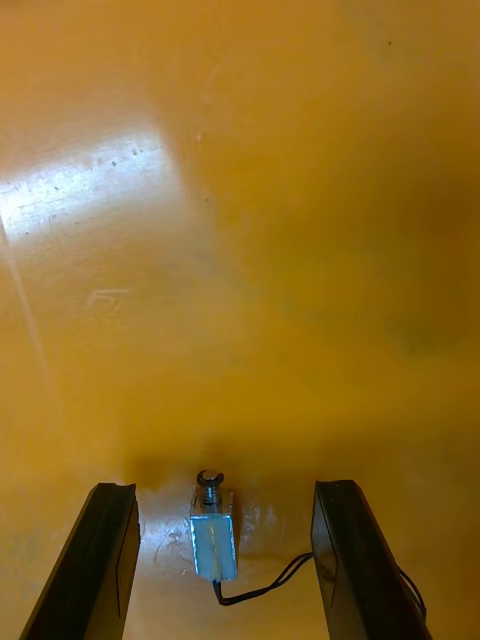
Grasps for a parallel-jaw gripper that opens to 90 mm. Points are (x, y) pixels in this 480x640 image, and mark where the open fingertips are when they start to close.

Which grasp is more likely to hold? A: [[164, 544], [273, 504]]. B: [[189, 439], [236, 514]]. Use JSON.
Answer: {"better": "A", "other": "finger_hits_object"}

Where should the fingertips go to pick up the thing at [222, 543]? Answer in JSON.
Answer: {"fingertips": [[157, 530], [277, 529]]}

